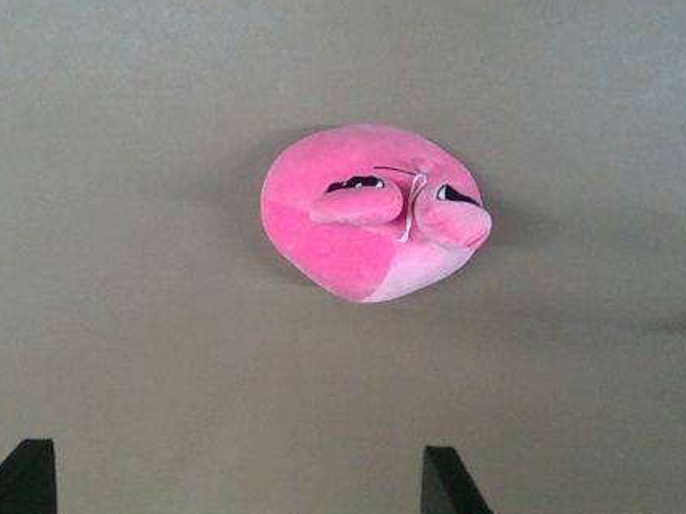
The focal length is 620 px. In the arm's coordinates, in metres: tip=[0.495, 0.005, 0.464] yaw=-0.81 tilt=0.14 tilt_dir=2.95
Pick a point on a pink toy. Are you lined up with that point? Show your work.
Pink toy: at (371, 209)
Spot straight below the gripper: (311, 259)
Offset right in the picture ≈ 0.043 m
Offset up in the picture ≈ 0.046 m
Picture right, in the arm's axes = (cos(yaw), sin(yaw)) = (cos(-0.81), sin(-0.81)) = (0.689, -0.724)
Picture up, in the arm's axes = (-sin(yaw), cos(yaw)) = (0.724, 0.689)
Move = offset right × picture right + offset up × picture up = 0.043 × (0.689, -0.724) + 0.046 × (0.724, 0.689) = (0.063, 0.001) m
New position = tip + move = (0.495, 0.005) + (0.063, 0.001) = (0.558, 0.006) m
Distance to move = √(0.063² + 0.001²) = 0.063 m
Lined up (within 0.02 m)? 0.063 ≥ 0.02, so no
